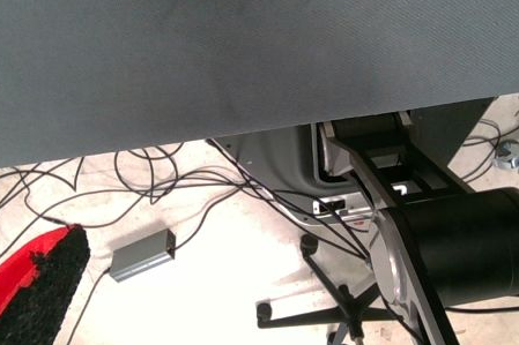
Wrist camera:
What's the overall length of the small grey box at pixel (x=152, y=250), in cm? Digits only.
22
